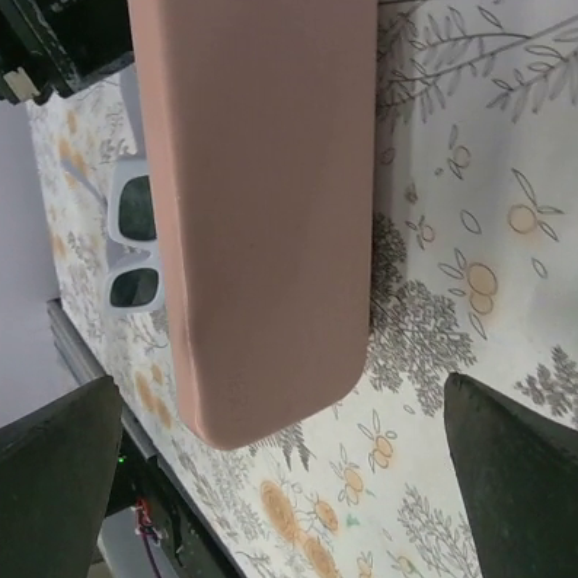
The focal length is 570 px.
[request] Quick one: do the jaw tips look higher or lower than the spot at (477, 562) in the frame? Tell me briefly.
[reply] The jaw tips are higher in the frame.
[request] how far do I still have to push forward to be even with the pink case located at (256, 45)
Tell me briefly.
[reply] 6.7 cm.
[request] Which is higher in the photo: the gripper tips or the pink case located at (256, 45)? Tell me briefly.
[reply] In the photo, the pink case located at (256, 45) appears higher than the gripper tips.
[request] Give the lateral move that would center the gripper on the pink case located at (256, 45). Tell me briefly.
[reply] 0.6 cm to the left, more or less.
